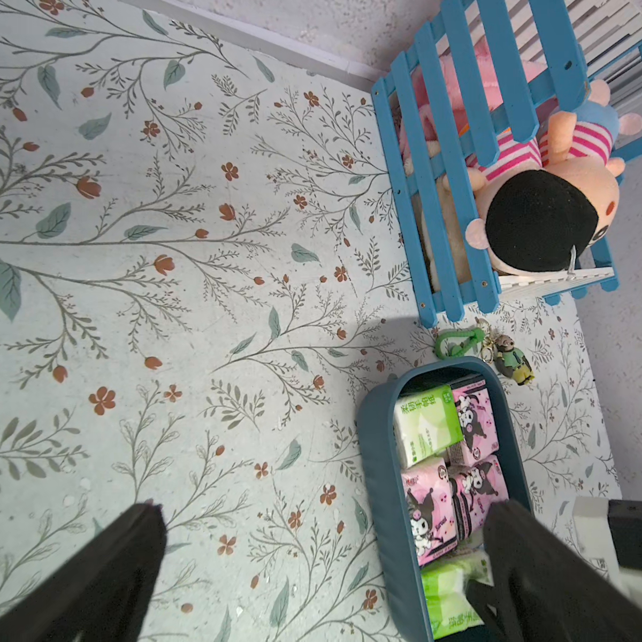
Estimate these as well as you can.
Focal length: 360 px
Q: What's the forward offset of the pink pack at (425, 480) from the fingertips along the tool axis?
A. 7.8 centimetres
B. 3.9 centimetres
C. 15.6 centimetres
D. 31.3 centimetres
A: C
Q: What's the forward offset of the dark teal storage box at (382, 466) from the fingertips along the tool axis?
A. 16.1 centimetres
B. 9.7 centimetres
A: A
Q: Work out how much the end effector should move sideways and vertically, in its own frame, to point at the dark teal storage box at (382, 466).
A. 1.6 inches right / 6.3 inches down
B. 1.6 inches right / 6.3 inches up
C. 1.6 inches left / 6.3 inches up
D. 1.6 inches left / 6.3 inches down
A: A
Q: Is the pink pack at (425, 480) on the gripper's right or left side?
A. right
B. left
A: A
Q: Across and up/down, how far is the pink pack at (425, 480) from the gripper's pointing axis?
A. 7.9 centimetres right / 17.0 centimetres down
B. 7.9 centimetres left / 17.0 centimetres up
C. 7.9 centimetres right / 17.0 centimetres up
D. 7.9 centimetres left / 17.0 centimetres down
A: A
